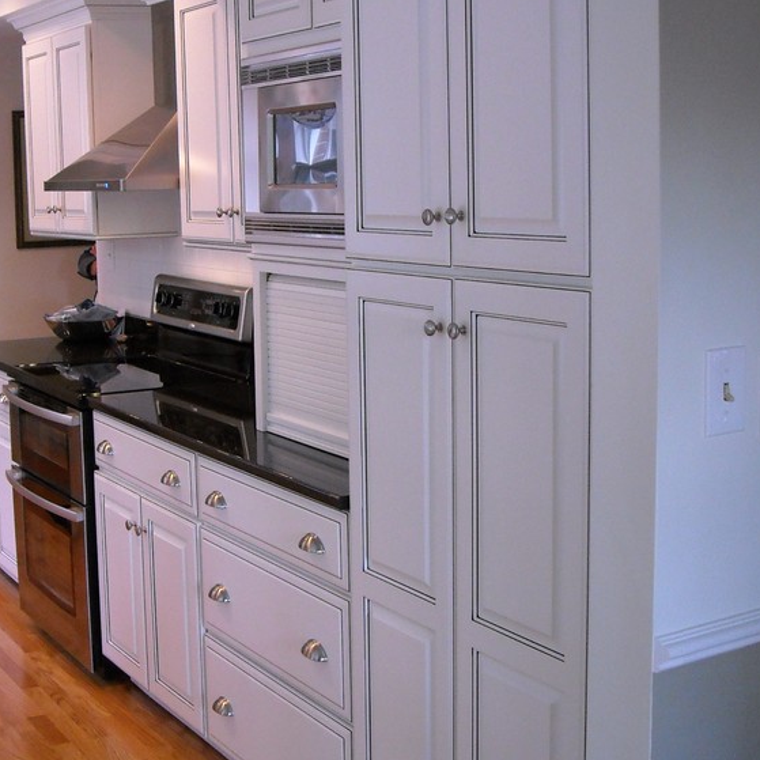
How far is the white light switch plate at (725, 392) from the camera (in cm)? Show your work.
Endpoints: (724, 348), (724, 435)
Real size ≈ 13.7 cm
Size in pixels = 435 - 348 = 87 px
Focal length ≈ 1290 px
Distance from the camera = focal length · real size / size in pixels = 1290 · 13.7 / 87 = 203.1 cm
